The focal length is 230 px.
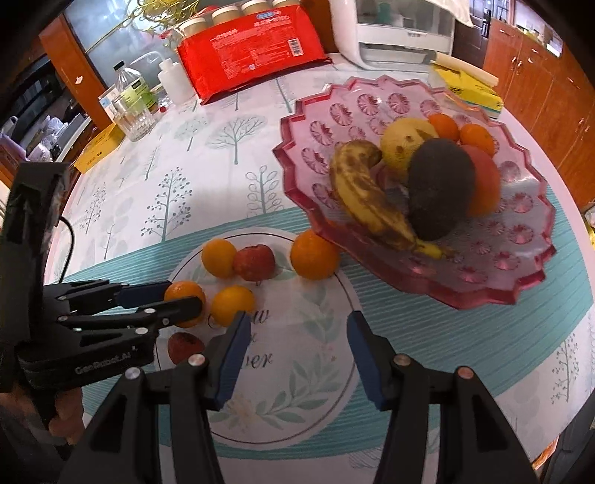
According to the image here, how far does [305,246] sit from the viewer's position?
0.17 m

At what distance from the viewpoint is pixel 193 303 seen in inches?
6.14

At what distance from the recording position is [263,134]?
11.05 inches

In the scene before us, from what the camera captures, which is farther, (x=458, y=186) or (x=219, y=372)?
(x=458, y=186)

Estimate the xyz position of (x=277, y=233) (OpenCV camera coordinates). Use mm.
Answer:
(-20, -21, 213)

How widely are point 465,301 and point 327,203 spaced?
111 mm

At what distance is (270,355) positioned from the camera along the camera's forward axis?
170 mm

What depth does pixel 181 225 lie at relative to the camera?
0.24 metres

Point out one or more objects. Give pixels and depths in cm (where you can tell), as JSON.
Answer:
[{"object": "red package", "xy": [249, 48]}, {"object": "banana", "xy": [367, 197], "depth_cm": 13.8}, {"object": "avocado", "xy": [440, 185], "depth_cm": 12.1}, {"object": "tablecloth", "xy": [297, 357], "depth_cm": 16.6}, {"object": "white appliance", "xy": [405, 29]}, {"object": "pink glass bowl", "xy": [494, 275]}]

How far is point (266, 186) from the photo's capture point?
0.24 meters

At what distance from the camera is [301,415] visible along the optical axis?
146 mm

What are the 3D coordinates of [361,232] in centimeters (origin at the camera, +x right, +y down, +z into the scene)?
(4.0, -1.5, 13.9)

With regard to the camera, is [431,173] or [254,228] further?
[254,228]

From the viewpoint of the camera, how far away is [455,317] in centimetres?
15.6

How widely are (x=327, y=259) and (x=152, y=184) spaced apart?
0.29 meters

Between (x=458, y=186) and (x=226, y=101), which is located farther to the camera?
(x=226, y=101)

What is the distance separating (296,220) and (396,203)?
101 mm

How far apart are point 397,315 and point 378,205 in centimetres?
9.1
